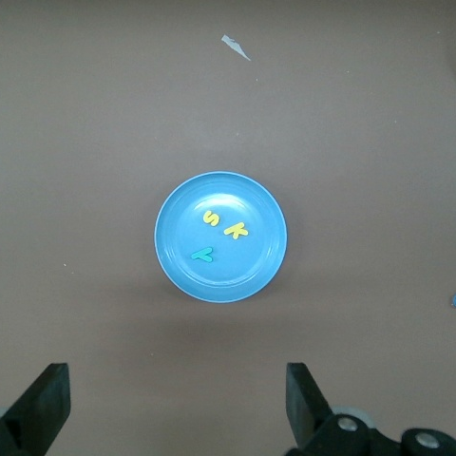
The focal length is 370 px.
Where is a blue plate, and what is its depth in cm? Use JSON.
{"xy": [219, 225], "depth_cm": 56.7}
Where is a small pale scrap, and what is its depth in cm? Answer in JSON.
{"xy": [230, 42], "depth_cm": 55.1}
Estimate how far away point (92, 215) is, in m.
0.584
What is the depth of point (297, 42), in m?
0.546
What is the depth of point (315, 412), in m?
0.114
